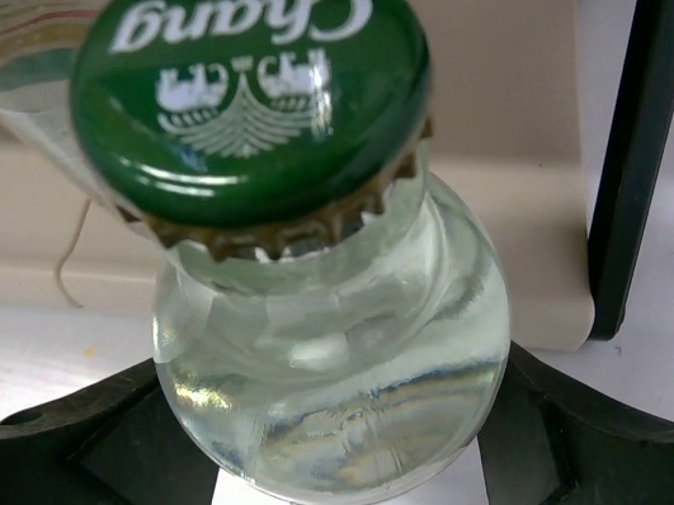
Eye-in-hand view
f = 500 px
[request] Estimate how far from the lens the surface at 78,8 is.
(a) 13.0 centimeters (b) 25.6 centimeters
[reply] a
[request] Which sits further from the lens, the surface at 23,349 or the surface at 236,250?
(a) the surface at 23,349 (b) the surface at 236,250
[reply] a
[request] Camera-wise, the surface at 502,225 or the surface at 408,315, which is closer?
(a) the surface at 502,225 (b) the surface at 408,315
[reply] b
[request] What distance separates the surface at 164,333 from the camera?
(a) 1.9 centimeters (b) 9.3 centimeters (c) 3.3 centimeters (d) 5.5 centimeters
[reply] b
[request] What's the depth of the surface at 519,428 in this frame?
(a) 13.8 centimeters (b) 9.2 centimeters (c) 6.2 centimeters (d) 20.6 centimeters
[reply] b
